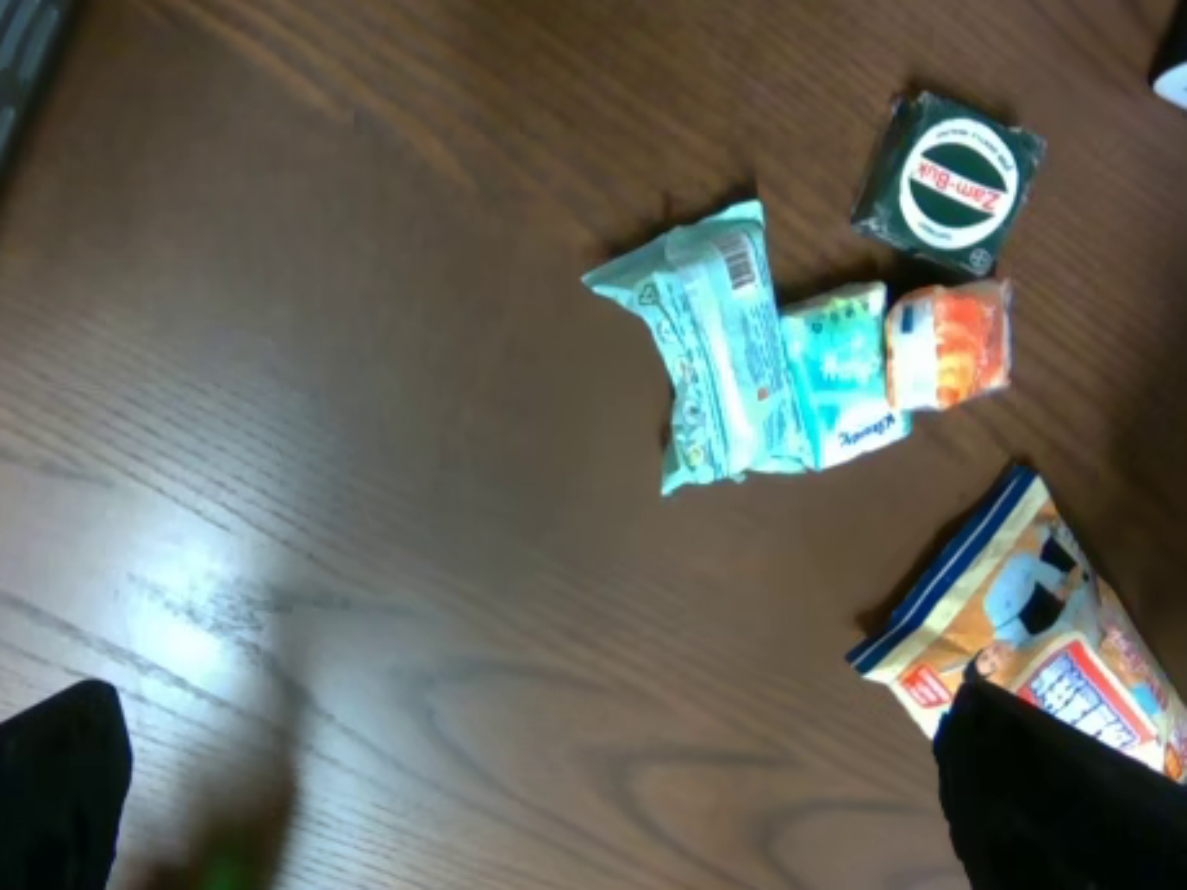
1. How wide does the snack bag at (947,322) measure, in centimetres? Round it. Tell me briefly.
Width-wise, the snack bag at (947,322) comes in at 6 centimetres.
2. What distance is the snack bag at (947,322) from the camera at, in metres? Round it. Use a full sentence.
Relative to the camera, the snack bag at (947,322) sits at a depth of 0.35 metres.
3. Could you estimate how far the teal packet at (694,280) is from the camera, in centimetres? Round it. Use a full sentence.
The distance between the lens and the teal packet at (694,280) is 35 centimetres.
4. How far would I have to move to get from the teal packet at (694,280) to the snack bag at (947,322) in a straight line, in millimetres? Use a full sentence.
Measured in 3D, the distance from the teal packet at (694,280) to the snack bag at (947,322) is 110 millimetres.
